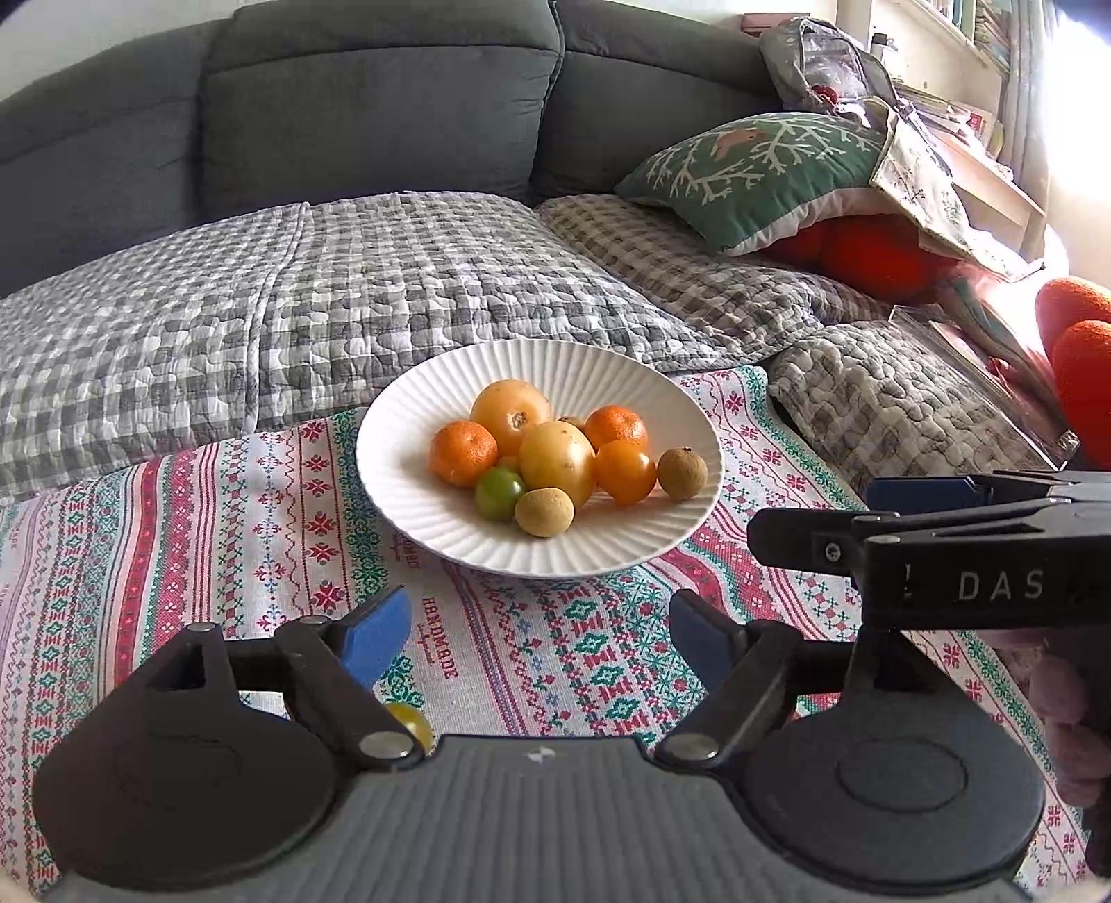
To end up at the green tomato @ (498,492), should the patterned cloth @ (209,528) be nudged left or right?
Right
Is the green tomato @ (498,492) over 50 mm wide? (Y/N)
N
